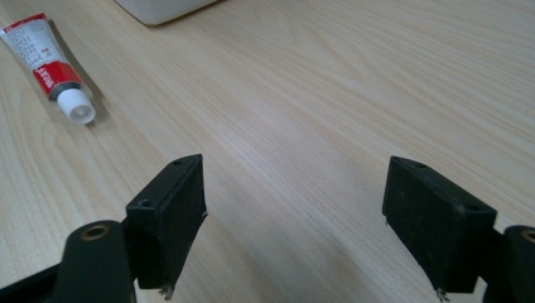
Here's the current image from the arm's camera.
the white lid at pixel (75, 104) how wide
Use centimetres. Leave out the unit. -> 1.3
